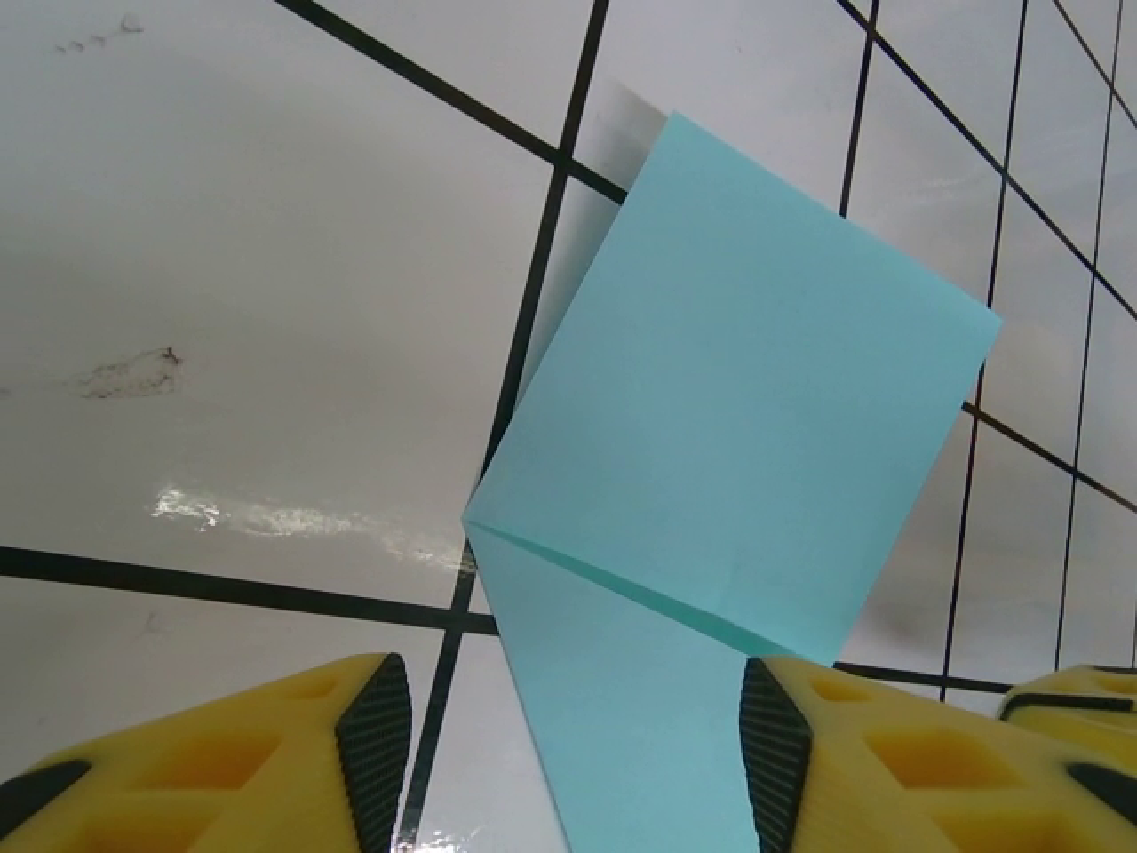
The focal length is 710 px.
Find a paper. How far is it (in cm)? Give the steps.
Location: (755, 374)
Edge pixels: (554, 799), (830, 212)
Span in the image = √((830 − 554)² + (799 − 212)²) = 649 px
Physical span ≈ 15.1 cm
Distance from the camera = focal length × physical span ÷ span in the image = 710 × 15.1 ÷ 649 = 16.5 cm
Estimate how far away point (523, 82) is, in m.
0.148
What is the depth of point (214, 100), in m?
0.114
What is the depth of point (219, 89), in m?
0.114
